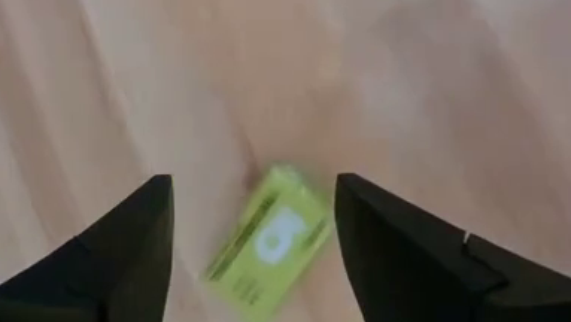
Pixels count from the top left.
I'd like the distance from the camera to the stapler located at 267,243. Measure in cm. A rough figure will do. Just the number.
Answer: 17
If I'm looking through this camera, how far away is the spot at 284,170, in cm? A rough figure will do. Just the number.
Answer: 17
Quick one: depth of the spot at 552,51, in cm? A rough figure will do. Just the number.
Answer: 15
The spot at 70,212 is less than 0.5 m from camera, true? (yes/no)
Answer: Yes.
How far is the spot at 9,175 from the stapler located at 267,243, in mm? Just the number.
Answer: 141
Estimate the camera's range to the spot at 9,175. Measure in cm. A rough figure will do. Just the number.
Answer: 22
